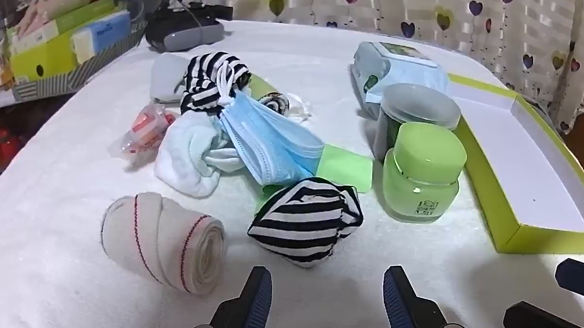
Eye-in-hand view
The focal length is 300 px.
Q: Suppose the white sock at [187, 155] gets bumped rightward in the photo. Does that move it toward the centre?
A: yes
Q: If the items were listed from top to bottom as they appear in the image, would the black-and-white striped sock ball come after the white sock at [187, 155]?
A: yes
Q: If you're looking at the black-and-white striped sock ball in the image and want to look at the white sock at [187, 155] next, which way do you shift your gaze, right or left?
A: left
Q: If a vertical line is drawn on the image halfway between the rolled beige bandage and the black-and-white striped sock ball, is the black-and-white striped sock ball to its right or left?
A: right
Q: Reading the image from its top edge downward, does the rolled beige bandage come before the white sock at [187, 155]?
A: no
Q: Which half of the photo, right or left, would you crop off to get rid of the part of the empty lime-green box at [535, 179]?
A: right
